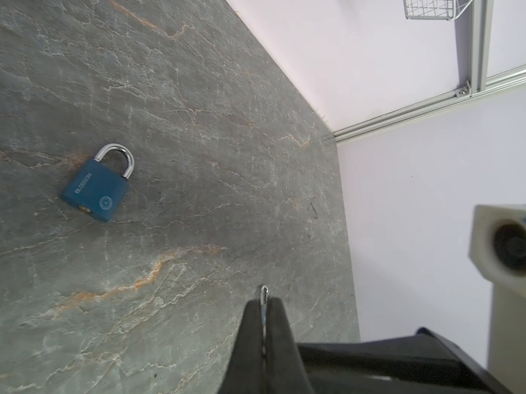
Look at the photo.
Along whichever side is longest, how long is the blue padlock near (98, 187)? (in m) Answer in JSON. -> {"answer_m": 0.064}
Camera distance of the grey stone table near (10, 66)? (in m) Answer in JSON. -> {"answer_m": 0.185}
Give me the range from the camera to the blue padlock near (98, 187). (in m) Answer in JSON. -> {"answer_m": 0.202}
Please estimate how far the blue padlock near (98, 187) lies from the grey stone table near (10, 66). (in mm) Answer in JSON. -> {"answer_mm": 101}
